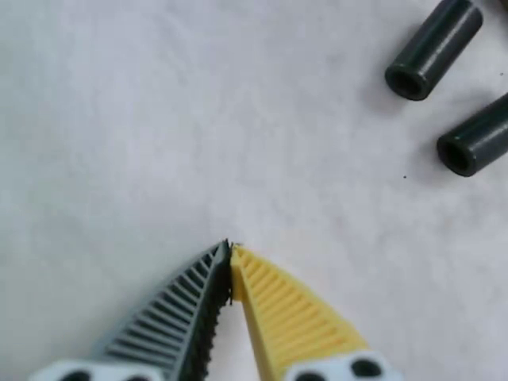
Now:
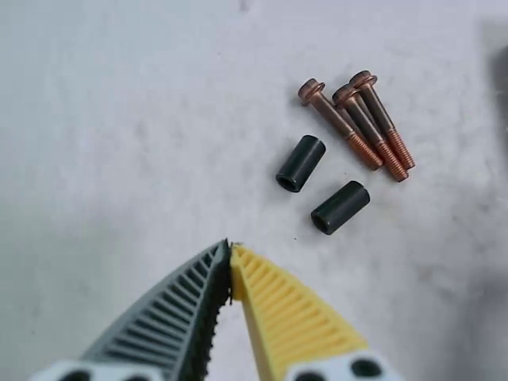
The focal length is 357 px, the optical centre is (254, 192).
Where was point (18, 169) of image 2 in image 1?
out of view
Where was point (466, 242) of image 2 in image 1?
out of view
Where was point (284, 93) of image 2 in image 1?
out of view
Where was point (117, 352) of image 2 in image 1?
on the gripper
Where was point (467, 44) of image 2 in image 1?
out of view
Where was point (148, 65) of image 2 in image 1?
out of view
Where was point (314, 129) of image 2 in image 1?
out of view
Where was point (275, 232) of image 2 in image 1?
[375, 165]
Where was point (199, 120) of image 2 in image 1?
out of view
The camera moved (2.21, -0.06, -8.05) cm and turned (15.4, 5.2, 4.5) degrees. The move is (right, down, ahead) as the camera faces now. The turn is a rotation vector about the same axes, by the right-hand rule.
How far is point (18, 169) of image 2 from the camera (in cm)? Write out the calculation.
In image 1: out of view, so can't triangulate
Depth ≈ 22.7 cm
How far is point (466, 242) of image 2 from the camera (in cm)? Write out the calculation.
In image 1: out of view, so can't triangulate
Depth ≈ 22.8 cm
